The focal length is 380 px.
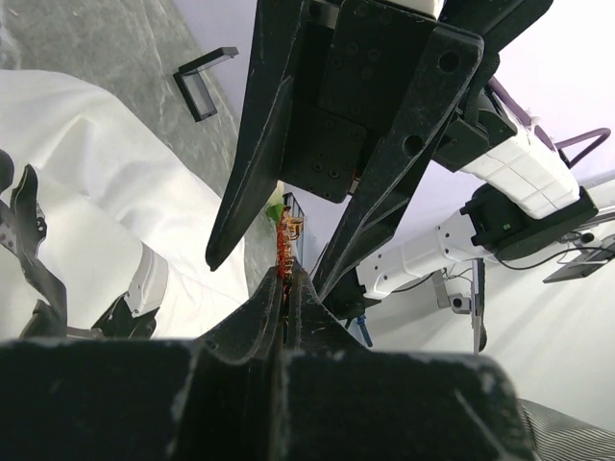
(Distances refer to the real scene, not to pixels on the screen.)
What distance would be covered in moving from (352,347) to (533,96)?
809 millimetres

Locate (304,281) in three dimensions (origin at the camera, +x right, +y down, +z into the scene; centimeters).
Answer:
(-0.1, 1.6, 12.7)

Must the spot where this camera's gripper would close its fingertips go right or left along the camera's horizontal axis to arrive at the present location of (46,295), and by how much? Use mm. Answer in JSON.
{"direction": "left", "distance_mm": 125}

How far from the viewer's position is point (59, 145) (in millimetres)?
292

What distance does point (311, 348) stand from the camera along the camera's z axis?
0.075 m

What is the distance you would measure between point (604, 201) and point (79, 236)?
1.040 metres

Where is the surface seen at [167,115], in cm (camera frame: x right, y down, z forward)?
(-17.3, -14.7, 46.8)

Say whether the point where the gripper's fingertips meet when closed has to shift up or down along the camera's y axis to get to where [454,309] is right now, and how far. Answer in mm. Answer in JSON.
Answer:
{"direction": "down", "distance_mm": 192}

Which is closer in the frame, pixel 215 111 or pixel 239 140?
pixel 239 140

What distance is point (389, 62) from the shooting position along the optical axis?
0.536 ft

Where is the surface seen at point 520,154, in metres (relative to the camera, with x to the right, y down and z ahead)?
(0.186, -0.068, 0.324)

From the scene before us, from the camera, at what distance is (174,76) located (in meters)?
0.510

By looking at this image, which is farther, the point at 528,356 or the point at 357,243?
the point at 528,356

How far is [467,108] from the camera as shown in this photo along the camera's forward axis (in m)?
0.250

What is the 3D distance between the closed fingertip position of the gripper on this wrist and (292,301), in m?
0.041

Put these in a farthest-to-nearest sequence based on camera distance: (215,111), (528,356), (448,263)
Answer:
(528,356) > (215,111) > (448,263)

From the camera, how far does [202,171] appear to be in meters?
0.510

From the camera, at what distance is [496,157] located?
323 mm

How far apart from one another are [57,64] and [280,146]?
0.857ft

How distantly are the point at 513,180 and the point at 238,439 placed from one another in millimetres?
376

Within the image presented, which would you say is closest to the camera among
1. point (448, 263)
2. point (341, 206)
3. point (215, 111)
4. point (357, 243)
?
point (357, 243)

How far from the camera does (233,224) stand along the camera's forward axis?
16.2cm

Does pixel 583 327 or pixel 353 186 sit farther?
pixel 583 327

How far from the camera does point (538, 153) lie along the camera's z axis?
1.099ft

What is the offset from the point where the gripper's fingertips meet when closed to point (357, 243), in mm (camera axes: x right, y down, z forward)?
(32, -12, 40)

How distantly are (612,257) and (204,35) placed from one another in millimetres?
900

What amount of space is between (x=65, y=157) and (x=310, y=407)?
0.331 meters
